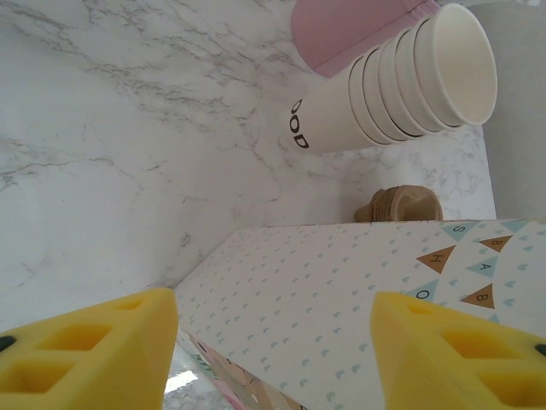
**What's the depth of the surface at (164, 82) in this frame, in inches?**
Maybe 12.1 inches.

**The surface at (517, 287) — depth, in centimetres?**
11.8 centimetres.

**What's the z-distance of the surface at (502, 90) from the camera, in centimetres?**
67.7 centimetres from the camera.

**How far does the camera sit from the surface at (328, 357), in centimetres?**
That's 13.3 centimetres.

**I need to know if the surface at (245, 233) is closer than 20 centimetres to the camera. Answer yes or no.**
No.

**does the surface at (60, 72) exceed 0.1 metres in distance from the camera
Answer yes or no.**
Yes.

